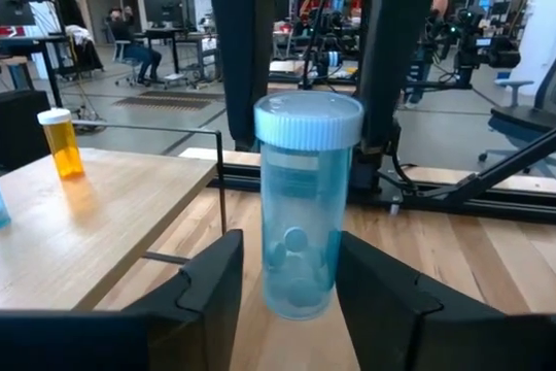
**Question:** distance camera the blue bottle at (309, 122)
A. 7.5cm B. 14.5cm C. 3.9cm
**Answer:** A. 7.5cm

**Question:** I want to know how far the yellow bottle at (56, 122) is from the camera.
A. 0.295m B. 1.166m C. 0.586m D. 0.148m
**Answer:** A. 0.295m

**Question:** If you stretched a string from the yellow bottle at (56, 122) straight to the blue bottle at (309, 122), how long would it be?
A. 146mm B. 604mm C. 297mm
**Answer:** C. 297mm

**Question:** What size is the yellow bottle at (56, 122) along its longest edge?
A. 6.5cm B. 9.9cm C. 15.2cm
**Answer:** A. 6.5cm

